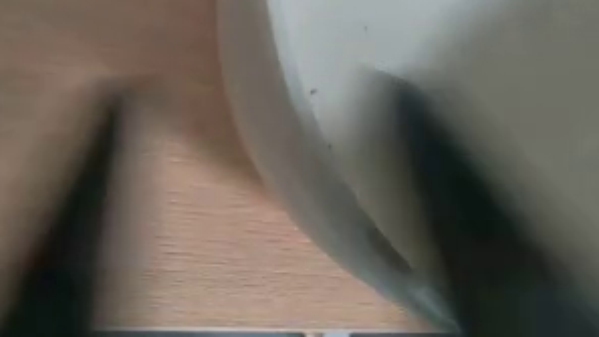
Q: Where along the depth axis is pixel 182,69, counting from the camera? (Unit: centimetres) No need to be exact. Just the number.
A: 15
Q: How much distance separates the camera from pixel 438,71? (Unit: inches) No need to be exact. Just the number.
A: 7
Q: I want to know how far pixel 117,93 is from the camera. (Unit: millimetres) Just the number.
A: 144
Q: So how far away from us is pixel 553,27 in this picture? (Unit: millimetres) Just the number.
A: 186
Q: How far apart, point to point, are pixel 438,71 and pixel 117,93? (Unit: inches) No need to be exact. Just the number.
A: 3
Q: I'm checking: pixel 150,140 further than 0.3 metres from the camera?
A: no
